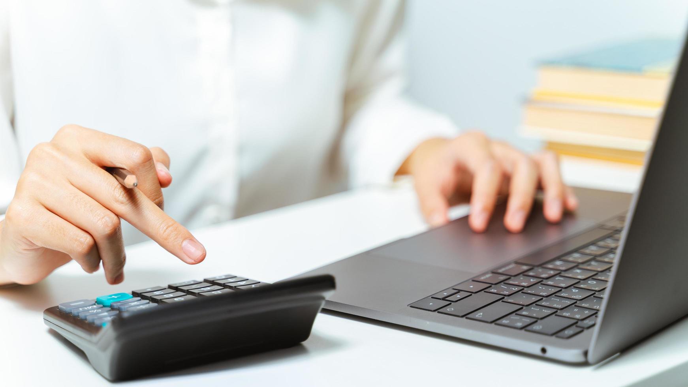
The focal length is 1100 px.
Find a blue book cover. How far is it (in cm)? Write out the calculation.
Pixel: (625, 57)
Opposite edges: (541, 62), (679, 53)
Size in pixels = √((679 - 541)² + (62 - 53)²) = 138 px
Actual size ≈ 15.8 cm
Depth = focal length · actual size / size in pixels = 1100 · 15.8 / 138 = 125.9 cm
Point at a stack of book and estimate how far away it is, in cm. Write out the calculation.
Pixel: (602, 100)
Opposite edges: (526, 136), (679, 52)
Size in pixels = √((679 - 526)² + (136 - 52)²) = 175 px
Actual size ≈ 18.9 cm
Depth = focal length · actual size / size in pixels = 1100 · 18.9 / 175 = 118.8 cm
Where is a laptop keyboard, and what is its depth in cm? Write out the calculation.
Pixel: (538, 287)
Opposite edges: (410, 306), (613, 262)
Size in pixels = √((613 - 410)² + (306 - 262)²) = 208 px
Actual size ≈ 12.5 cm
Depth = focal length · actual size / size in pixels = 1100 · 12.5 / 208 = 66.1 cm
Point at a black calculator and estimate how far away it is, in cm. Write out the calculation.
Pixel: (190, 322)
Opposite edges: (45, 324), (322, 305)
Size in pixels = √((322 - 45)² + (324 - 305)²) = 278 px
Actual size ≈ 14.8 cm
Depth = focal length · actual size / size in pixels = 1100 · 14.8 / 278 = 58.6 cm
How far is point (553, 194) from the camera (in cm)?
89.9
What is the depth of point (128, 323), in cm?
55.5
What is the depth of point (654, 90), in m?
1.15
